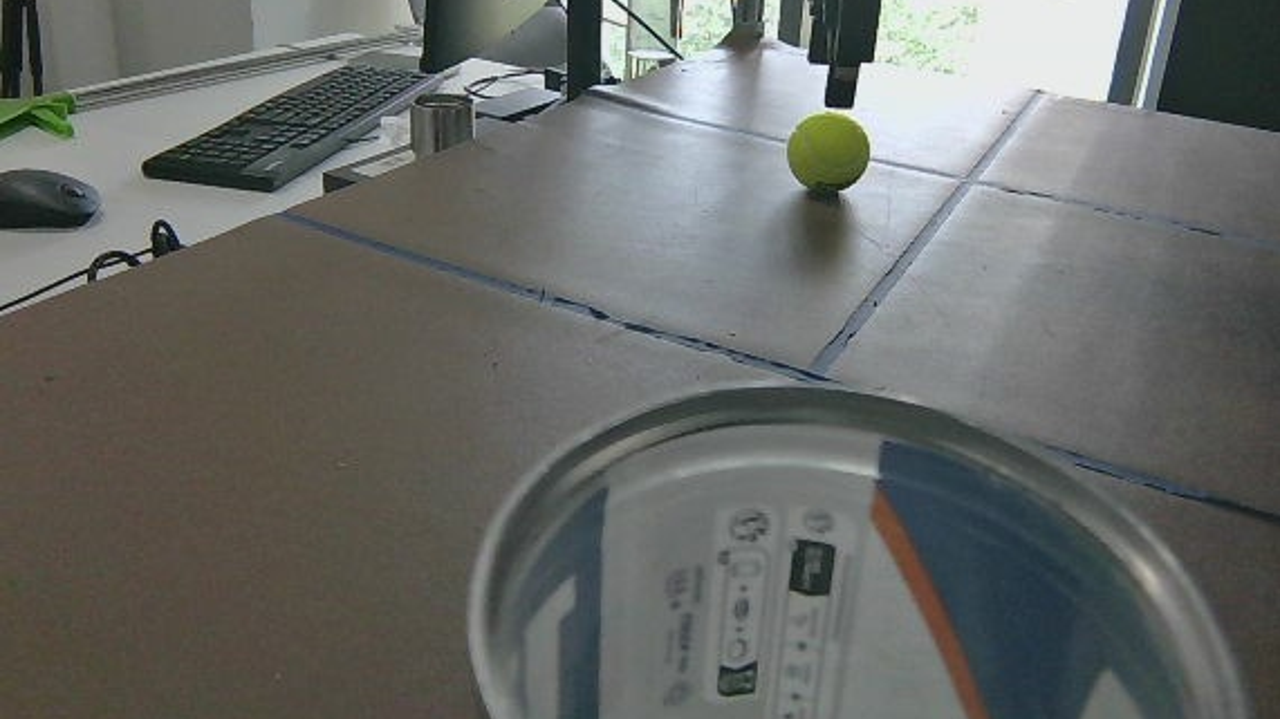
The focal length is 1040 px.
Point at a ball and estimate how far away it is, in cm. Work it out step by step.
Location: (830, 148)
Edges: (787, 152), (868, 152)
Apparent size = 868 − 787 = 81 px
Real size ≈ 6.5 cm
Depth = focal length × real size ÷ apparent size = 1040 × 6.5 ÷ 81 = 83.5 cm
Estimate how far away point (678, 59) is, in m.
1.356
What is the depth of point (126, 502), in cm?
43.3
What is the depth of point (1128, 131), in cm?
111.5
